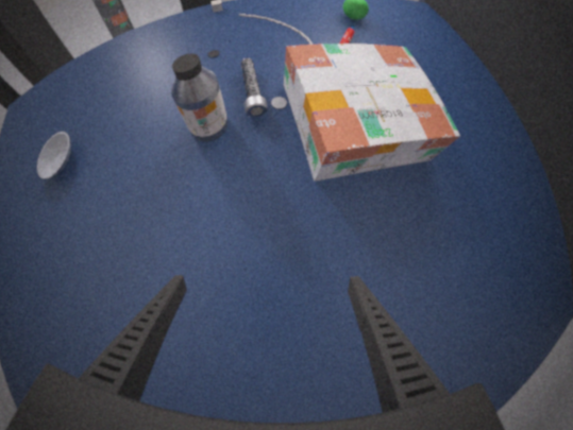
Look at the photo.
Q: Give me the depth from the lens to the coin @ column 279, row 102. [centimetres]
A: approx. 33.1 cm
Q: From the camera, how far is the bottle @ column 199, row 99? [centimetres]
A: approx. 22.9 cm
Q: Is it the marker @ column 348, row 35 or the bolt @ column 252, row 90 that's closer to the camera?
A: the bolt
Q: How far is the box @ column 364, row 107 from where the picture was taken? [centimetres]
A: approx. 24.8 cm
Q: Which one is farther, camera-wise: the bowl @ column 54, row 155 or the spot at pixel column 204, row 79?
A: the bowl @ column 54, row 155
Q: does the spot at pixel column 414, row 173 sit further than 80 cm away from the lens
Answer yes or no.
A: no
